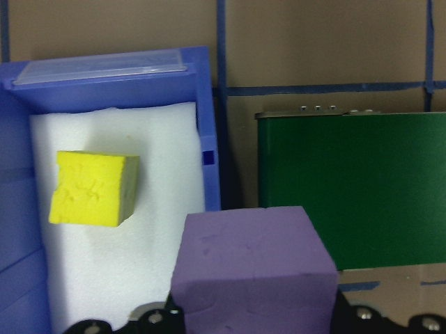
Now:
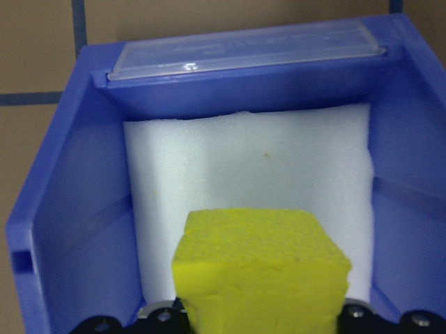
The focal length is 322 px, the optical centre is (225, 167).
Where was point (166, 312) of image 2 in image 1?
on the gripper
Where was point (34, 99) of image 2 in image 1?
out of view
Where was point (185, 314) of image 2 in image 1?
on the gripper
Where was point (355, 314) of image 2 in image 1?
on the gripper
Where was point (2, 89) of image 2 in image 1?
out of view
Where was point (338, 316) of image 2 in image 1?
on the gripper
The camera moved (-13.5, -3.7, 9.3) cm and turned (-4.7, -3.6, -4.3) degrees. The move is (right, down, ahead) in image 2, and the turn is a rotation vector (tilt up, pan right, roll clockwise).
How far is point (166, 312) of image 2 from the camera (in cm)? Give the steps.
Match in image 1: it moves with the camera, so can't triangulate
Depth ≈ 11.1 cm
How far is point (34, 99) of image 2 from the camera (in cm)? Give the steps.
Match in image 1: out of view, so can't triangulate
Depth ≈ 28.2 cm
